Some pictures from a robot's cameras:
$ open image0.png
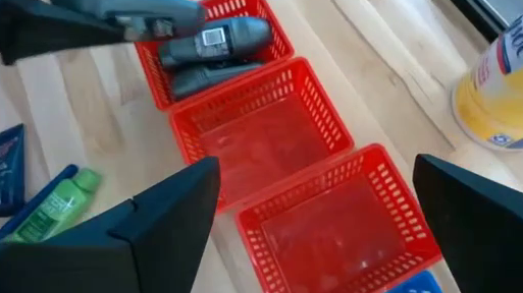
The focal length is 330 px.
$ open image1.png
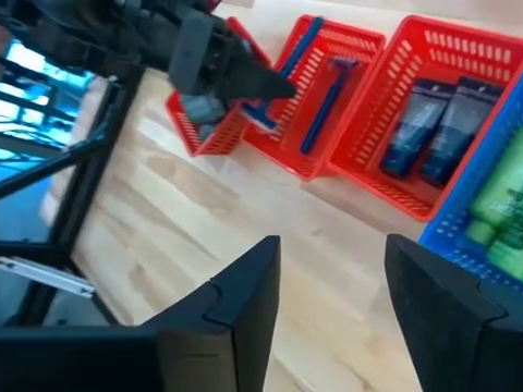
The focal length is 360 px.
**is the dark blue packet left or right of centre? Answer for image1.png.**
right

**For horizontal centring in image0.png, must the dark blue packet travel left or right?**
right

